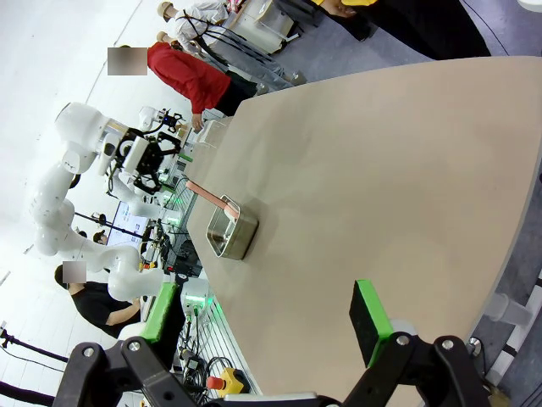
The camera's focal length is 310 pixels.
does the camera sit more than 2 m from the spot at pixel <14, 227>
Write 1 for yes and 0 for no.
1
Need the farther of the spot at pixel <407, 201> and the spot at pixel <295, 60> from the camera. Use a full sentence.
In terms of distance to the camera, between the spot at pixel <407, 201> and the spot at pixel <295, 60> the larger belongs to the spot at pixel <295, 60>.
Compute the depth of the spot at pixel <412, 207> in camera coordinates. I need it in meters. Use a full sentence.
The distance between the lens and the spot at pixel <412, 207> is 0.36 m.
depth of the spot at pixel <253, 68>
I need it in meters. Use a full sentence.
Along the camera's viewing axis, the spot at pixel <253, 68> is 2.95 m out.
